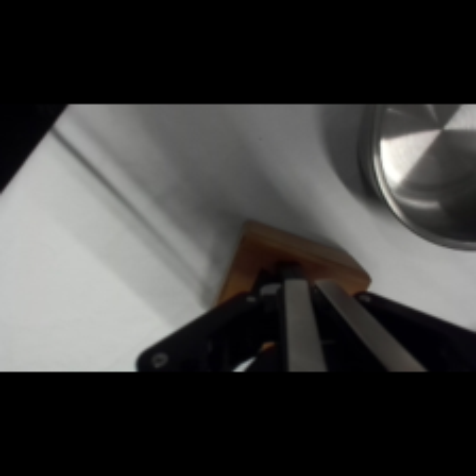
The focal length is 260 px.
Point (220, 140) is 0.0 centimetres above the table.
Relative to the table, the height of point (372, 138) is 4.8 centimetres.
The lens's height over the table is 19.0 centimetres.
